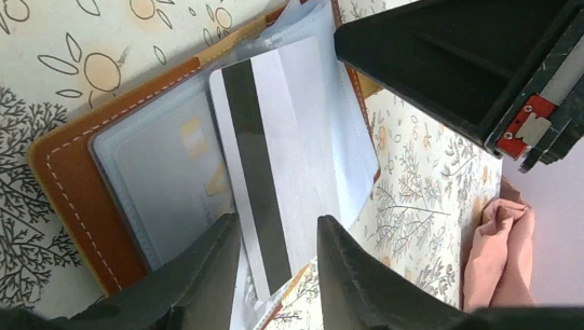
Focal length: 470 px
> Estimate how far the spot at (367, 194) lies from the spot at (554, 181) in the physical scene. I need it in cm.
Around 46.4 centimeters.
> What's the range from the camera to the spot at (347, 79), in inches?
Estimated at 8.6 inches.
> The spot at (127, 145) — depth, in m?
Its depth is about 0.118 meters.
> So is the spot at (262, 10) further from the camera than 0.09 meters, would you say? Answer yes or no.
Yes
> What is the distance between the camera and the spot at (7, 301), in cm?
The spot at (7, 301) sits about 10.3 centimeters away.
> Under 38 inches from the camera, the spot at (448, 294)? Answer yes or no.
Yes
